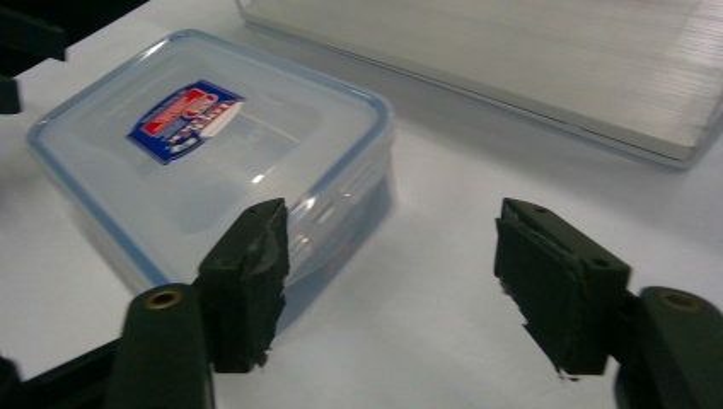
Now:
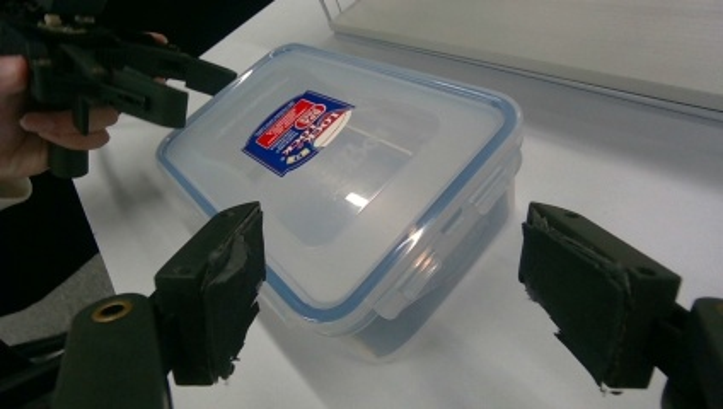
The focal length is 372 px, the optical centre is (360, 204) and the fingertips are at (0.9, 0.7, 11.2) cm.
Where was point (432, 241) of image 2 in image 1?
[304, 229]
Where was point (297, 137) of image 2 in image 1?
[185, 126]
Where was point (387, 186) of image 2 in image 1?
[267, 178]
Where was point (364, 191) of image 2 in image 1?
[244, 182]
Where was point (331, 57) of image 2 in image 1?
[228, 47]
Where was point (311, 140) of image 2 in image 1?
[198, 130]
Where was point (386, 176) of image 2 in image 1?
[266, 168]
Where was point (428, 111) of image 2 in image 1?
[313, 107]
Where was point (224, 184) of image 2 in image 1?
[103, 171]
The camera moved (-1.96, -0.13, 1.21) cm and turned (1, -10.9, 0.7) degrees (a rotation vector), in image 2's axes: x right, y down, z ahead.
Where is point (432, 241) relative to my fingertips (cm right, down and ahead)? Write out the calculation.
Same point in image 1: (304, 229)
Lens distortion: small
Without the rotation = (304, 229) rotated by (-1, 10.9, -0.7) degrees = (376, 236)
Disparity in x = 376 - 432 = -56 px
Pixels from centre = 376 - 360 = 16 px
Depth = (focal length × move right - pixels from centre × move ahead) / disparity = (372 × (-1.96) - 16 × 1.21) / (-56) = (-729.12 - 19.36) / (-56) = -748.48 / (-56) = 13.4 cm
Right of the camera = (x - centre x) × depth / focal length = (432 - 360) × 13.4 / 372 = 2.6 cm
Down from the camera = (y - centre y) × depth / focal length = (241 - 204) × 13.4 / 372 = 1.3 cm
From the fingertips = (right, down, depth) - fingertips = (2.6, 1.3, 13.4) - (0.9, 0.7, 11.2) = (1.7, 0.6, 2.2) cm
Would closing now pinch that exact spot? no
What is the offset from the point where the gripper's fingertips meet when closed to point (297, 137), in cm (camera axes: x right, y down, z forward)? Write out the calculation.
Same point in image 1: (185, 126)
Lens distortion: small
Without the rotation = (185, 126) rotated by (-1, 10.9, -0.7) degrees = (265, 139)
Disparity in x = 265 - 297 = -32 px
Pixels from centre = 265 - 360 = -95 px
Depth = (focal length × move right - pixels from centre × move ahead) / disparity = (372 × (-1.96) - (-95) × 1.21) / (-32) = (-729.12 - (-114.95)) / (-32) = -614.17 / (-32) = 19.2 cm
Right of the camera = (x - centre x) × depth / focal length = (297 - 360) × 19.2 / 372 = -3.3 cm
Down from the camera = (y - centre y) × depth / focal length = (137 - 204) × 19.2 / 372 = -3.5 cm
From the fingertips = (right, down, depth) - fingertips = (-3.3, -3.5, 19.2) - (0.9, 0.7, 11.2) = (-4.2, -4.2, 8.0) cm
Would closing now pinch that exact spot? no
